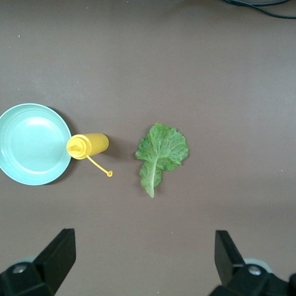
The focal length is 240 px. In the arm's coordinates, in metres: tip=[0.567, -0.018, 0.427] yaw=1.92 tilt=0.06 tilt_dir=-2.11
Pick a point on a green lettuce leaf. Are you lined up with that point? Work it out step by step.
Green lettuce leaf: at (161, 151)
Where the gripper would land: (162, 161)
Error right in the image ≈ -0.002 m
Error up in the image ≈ 0.025 m
Image right, in the arm's axes = (cos(yaw), sin(yaw)) = (cos(1.92), sin(1.92)) = (-0.342, 0.940)
Image up, in the arm's axes = (-sin(yaw), cos(yaw)) = (-0.940, -0.342)
Move = error right × image right + error up × image up = -0.002 × (-0.342, 0.940) + 0.025 × (-0.940, -0.342) = (-0.023, -0.010) m
Goal = tip + move = (0.567, -0.018) + (-0.023, -0.010) = (0.544, -0.028) m
Length of the move = √((-0.023)² + (-0.010)²) = 0.025 m
Lined up (within 0.02 m)? 0.025 ≥ 0.02, so no
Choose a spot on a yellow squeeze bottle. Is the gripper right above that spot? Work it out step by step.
Yellow squeeze bottle: at (87, 146)
Where the gripper would land: (162, 161)
Error right in the image ≈ -0.138 m
Error up in the image ≈ 0.046 m
Image right, in the arm's axes = (cos(yaw), sin(yaw)) = (cos(1.92), sin(1.92)) = (-0.342, 0.940)
Image up, in the arm's axes = (-sin(yaw), cos(yaw)) = (-0.940, -0.342)
Move = error right × image right + error up × image up = -0.138 × (-0.342, 0.940) + 0.046 × (-0.940, -0.342) = (0.004, -0.145) m
Goal = tip + move = (0.567, -0.018) + (0.004, -0.145) = (0.571, -0.163) m
Length of the move = √(0.004² + (-0.145)²) = 0.145 m
Lined up (within 0.02 m)? 0.145 ≥ 0.02, so no
